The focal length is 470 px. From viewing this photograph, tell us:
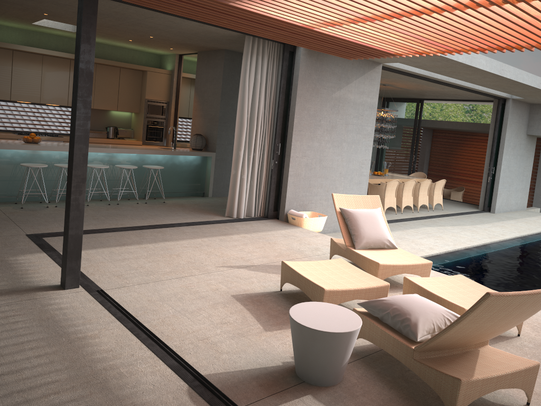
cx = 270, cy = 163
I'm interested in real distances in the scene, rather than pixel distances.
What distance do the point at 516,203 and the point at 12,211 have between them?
1350cm

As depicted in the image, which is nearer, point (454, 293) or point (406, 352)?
point (406, 352)

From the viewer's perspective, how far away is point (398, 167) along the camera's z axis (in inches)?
653

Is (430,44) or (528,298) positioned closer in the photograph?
(528,298)

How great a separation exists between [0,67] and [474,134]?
16.2 m

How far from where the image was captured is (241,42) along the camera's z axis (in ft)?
27.0

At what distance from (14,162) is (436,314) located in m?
6.50

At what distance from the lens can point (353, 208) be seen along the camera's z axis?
5.76 m

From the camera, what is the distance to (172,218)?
281 inches

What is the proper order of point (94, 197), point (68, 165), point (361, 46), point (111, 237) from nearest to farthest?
point (68, 165)
point (111, 237)
point (361, 46)
point (94, 197)

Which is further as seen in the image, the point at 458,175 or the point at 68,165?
the point at 458,175

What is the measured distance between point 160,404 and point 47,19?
8037 millimetres

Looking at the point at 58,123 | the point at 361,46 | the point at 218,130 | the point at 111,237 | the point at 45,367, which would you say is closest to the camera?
the point at 45,367

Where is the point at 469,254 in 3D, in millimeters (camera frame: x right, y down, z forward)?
(3462, 1574, 8105)

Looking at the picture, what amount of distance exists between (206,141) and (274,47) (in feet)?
8.95

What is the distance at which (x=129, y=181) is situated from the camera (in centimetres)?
840

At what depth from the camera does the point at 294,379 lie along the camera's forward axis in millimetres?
2972

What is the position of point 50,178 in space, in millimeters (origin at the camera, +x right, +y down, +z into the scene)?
(-3539, 235, 7509)

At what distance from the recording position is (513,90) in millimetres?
11122

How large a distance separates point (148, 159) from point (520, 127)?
1090 cm

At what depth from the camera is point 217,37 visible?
7.93 meters

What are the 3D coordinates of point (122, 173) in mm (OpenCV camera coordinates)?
(-2550, 170, 8033)

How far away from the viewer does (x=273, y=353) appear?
3281mm
